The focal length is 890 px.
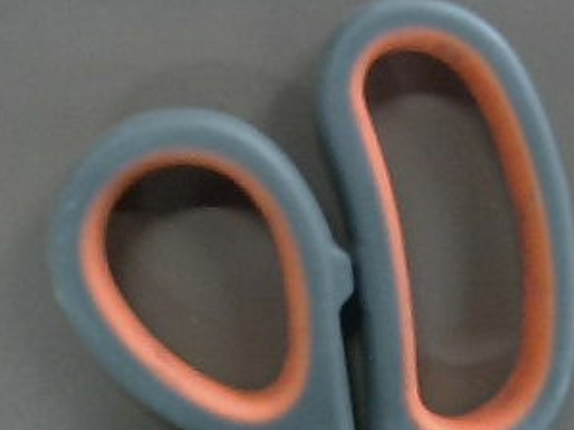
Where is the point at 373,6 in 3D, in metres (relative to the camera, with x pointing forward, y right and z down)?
(0.140, 0.013, -0.032)

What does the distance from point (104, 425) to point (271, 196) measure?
0.05 metres

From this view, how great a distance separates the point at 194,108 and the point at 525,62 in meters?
0.05

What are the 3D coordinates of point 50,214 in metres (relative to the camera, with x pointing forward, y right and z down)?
(0.139, -0.036, 0.000)

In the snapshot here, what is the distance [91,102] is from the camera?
0.14 metres

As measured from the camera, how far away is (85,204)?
135mm

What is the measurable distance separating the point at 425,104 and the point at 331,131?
0.054 ft

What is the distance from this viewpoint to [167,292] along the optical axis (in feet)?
0.46

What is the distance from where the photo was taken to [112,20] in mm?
138

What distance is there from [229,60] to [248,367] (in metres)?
0.05

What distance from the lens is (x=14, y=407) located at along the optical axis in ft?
0.46

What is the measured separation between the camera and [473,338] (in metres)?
0.15

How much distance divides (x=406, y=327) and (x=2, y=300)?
0.207ft

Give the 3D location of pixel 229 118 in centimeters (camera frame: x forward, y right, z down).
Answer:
(13.8, -0.9, -1.5)

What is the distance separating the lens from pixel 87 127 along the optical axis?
13.9 centimetres

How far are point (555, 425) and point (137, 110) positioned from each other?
0.09 metres

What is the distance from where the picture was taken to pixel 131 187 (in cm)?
13.9

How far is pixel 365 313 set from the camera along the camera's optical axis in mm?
138
